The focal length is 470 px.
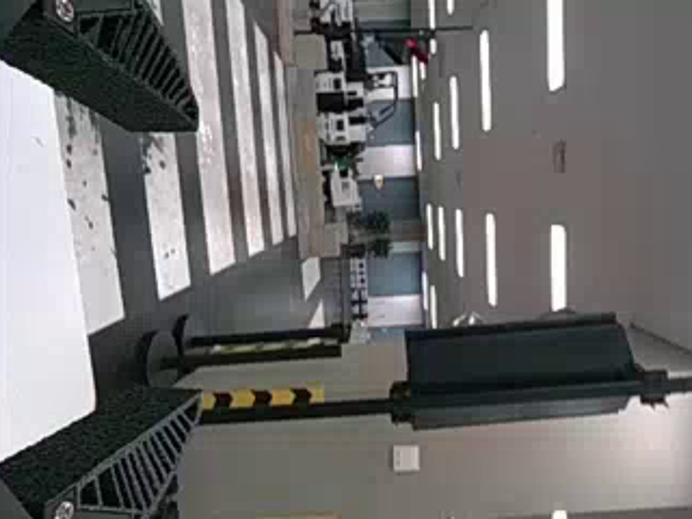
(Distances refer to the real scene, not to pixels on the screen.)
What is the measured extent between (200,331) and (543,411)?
6.719ft

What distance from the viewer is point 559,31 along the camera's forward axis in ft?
12.27

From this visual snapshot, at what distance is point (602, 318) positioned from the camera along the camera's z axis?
1504 mm

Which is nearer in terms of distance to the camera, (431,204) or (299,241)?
(299,241)

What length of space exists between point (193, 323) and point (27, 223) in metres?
2.39

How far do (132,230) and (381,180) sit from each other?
9290 millimetres

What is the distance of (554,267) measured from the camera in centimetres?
410.5

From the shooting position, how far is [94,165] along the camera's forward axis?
1904 millimetres

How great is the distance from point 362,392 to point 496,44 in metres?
5.02

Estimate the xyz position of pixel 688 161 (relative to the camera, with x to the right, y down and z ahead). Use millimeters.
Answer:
(1753, -503, 2275)

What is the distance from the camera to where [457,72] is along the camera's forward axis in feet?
26.13

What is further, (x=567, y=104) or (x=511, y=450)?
(x=567, y=104)

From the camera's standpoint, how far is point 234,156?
3.77m

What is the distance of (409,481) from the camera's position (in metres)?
2.25

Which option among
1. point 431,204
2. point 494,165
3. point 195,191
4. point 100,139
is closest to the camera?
point 100,139

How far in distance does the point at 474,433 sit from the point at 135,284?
5.682 ft

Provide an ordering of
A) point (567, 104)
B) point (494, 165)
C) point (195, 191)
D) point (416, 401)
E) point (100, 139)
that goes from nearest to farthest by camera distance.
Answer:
point (416, 401), point (100, 139), point (195, 191), point (567, 104), point (494, 165)

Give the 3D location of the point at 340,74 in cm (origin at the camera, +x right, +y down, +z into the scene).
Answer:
(-8.6, -348.7, 884.4)

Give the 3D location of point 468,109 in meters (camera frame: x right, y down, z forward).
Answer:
(1.956, -2.397, 7.356)

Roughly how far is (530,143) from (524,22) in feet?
4.03

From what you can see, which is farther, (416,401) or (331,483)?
(331,483)

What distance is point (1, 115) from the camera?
0.45m

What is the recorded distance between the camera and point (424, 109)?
12288mm
